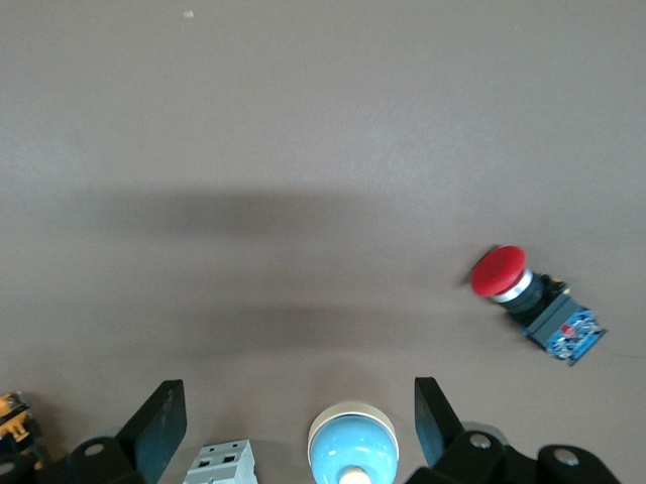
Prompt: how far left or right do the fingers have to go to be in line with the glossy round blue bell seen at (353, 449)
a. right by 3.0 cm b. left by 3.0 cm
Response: a. right by 3.0 cm

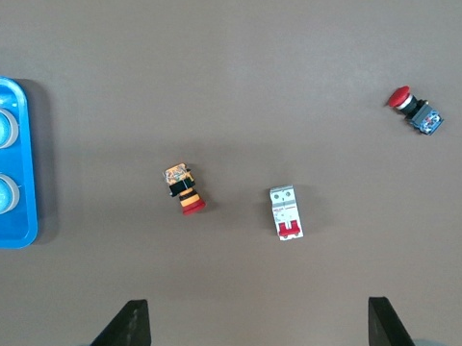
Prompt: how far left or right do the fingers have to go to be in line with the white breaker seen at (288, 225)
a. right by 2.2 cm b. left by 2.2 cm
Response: a. right by 2.2 cm

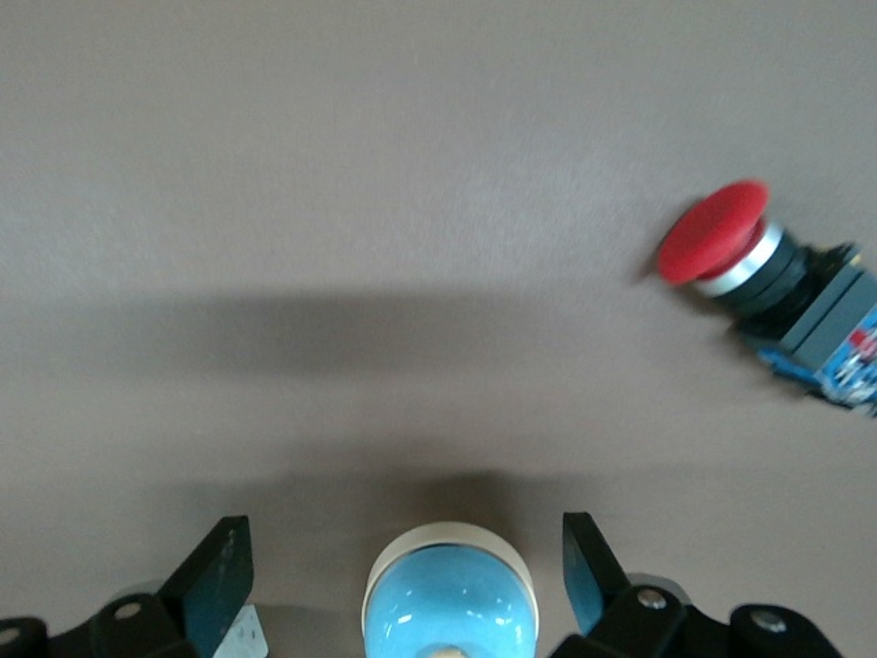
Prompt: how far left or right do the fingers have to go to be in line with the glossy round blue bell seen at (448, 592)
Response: Right by 1.3 cm

